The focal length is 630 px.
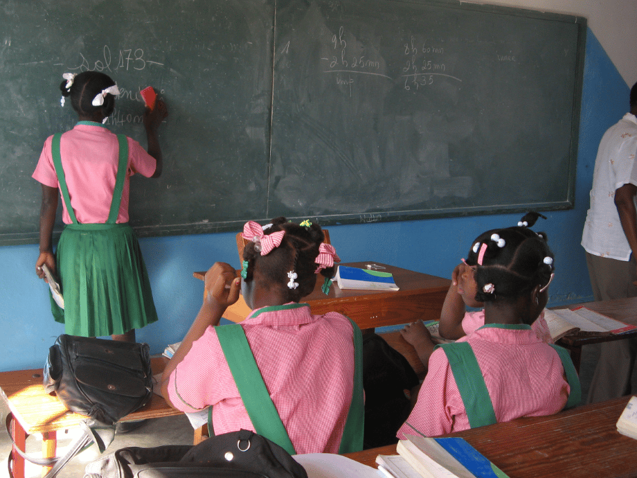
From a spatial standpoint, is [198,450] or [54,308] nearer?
[198,450]

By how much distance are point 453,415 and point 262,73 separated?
237 centimetres

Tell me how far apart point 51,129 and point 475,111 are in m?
2.63

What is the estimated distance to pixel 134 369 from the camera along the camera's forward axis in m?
1.89

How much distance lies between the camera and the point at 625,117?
10.1 ft

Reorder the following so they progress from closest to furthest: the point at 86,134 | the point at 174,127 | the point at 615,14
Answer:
the point at 86,134, the point at 174,127, the point at 615,14

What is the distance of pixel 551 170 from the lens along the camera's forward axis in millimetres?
4577

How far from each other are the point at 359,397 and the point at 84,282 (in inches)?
64.2

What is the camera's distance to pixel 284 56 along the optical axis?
3.39 meters

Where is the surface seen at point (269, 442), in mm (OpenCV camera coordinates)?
(-75, 310, 961)

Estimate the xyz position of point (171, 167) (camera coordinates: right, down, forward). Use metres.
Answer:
(-0.74, -0.36, 3.17)

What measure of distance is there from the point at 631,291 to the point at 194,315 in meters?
2.18

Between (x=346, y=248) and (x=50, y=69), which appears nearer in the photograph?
(x=50, y=69)

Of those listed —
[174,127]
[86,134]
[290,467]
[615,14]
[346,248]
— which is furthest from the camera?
[615,14]

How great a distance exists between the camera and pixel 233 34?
320cm

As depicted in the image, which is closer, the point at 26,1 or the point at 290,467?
the point at 290,467

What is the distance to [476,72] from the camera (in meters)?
4.12

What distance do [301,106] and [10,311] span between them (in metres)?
1.83

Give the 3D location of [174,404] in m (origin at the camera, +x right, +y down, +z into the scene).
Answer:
(-0.31, 0.36, 1.37)

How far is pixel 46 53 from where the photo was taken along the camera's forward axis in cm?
275

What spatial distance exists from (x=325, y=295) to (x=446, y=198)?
1.88 m

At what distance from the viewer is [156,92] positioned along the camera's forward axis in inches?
120

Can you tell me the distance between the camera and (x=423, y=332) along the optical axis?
214 cm
